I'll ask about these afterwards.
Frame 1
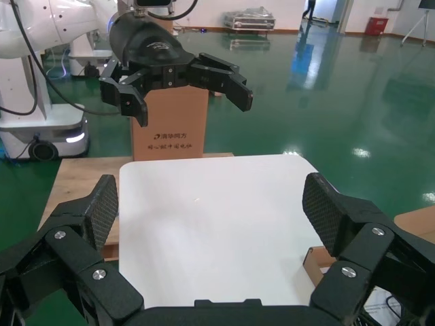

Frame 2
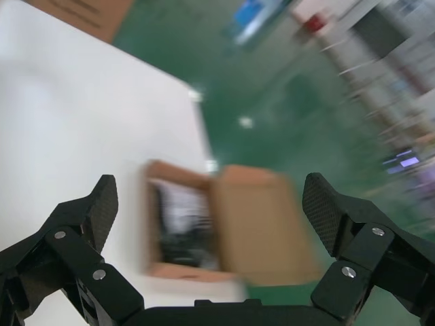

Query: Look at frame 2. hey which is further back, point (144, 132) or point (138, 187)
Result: Point (144, 132).
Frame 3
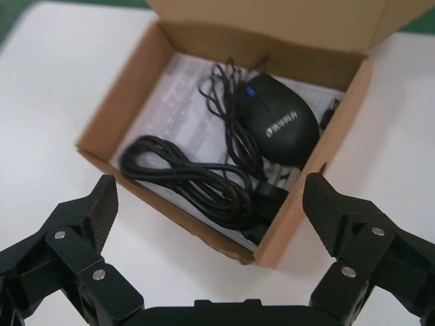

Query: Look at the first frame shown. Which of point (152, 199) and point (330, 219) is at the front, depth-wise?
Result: Point (330, 219).
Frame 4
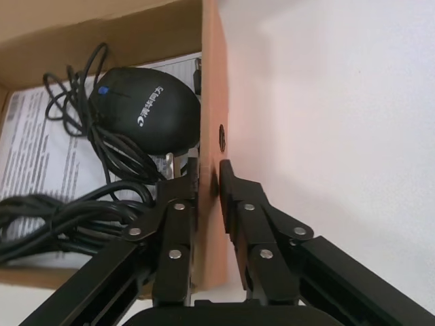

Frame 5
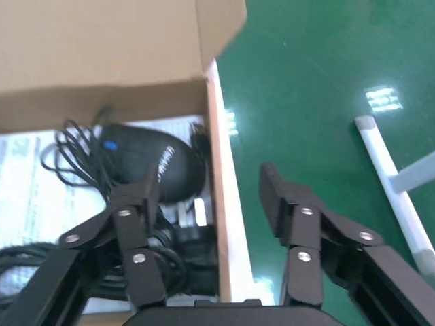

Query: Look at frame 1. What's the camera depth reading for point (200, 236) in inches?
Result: 25.9 inches.
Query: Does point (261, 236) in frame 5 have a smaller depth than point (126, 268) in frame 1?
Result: No.
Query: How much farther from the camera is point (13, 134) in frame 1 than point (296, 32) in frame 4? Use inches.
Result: 70.2 inches.
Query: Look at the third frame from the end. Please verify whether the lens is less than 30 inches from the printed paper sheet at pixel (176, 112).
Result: Yes.
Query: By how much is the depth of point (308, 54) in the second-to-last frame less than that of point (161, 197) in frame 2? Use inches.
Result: 17.5 inches.
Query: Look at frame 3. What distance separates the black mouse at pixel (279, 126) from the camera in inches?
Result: 9.4 inches.
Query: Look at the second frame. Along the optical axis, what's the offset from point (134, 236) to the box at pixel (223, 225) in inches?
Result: 3.7 inches.
